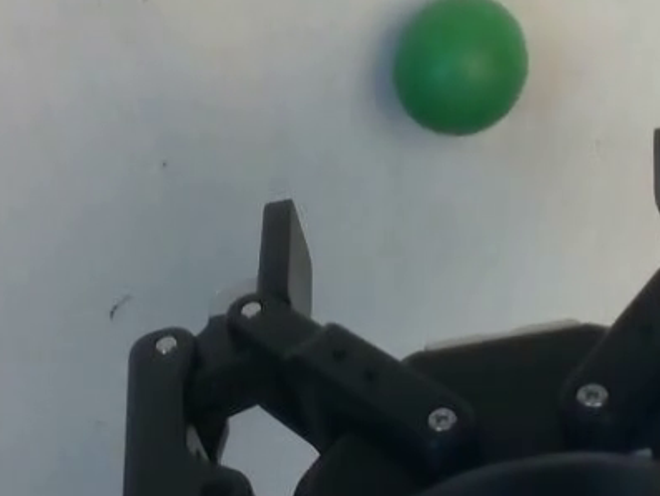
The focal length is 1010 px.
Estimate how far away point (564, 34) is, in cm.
33.2
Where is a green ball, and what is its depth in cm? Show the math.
Pixel: (461, 67)
Edges: (394, 64), (527, 64)
Span in the image = 527 - 394 = 133 px
Physical span ≈ 4.0 cm
Distance = focal length · physical span / span in the image = 1010 · 4.0 / 133 = 30.4 cm
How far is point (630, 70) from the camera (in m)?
0.34
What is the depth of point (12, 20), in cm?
33.2
